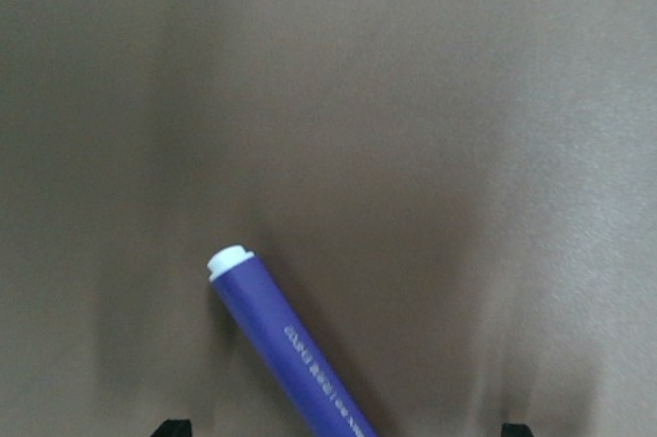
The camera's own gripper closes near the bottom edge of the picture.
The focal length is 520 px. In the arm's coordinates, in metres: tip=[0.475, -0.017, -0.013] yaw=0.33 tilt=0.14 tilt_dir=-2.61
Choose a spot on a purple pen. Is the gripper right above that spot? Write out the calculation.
Purple pen: at (240, 279)
Where the gripper would land: (348, 435)
Offset right in the image ≈ -0.026 m
Offset up in the image ≈ 0.053 m
Image right, in the arm's axes = (cos(yaw), sin(yaw)) = (cos(0.33), sin(0.33)) = (0.946, 0.324)
Image up, in the arm's axes = (-sin(yaw), cos(yaw)) = (-0.324, 0.946)
Move = offset right · image right + offset up · image up = -0.026 · (0.946, 0.324) + 0.053 · (-0.324, 0.946) = (-0.042, 0.042) m
Goal = tip + move = (0.475, -0.017) + (-0.042, 0.042) = (0.433, 0.025) m
Distance to move = √((-0.042)² + 0.042²) = 0.059 m
Lined up (within 0.02 m)? 0.059 ≥ 0.02, so no
